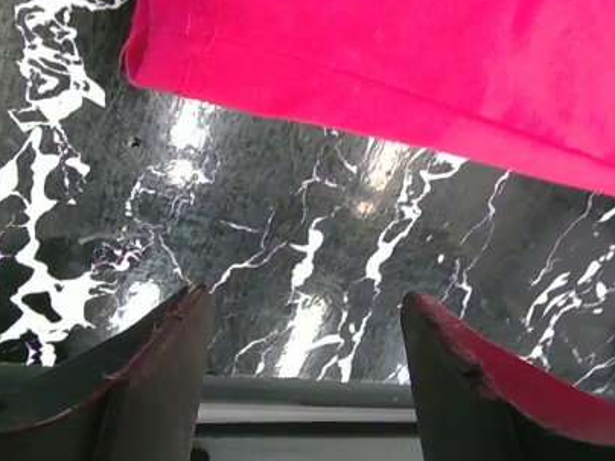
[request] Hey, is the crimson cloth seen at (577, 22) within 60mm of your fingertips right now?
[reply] no
